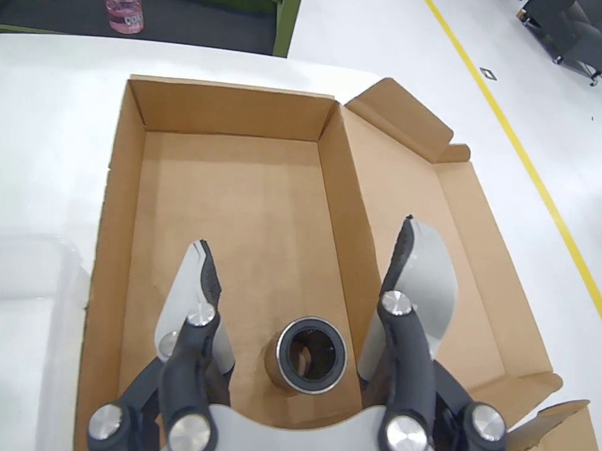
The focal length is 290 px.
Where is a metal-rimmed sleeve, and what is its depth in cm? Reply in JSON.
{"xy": [309, 354], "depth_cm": 24.1}
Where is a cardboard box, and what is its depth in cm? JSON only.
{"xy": [233, 113], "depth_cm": 31.2}
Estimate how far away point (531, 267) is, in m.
1.266
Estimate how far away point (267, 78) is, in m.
0.397
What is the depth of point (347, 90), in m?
0.427
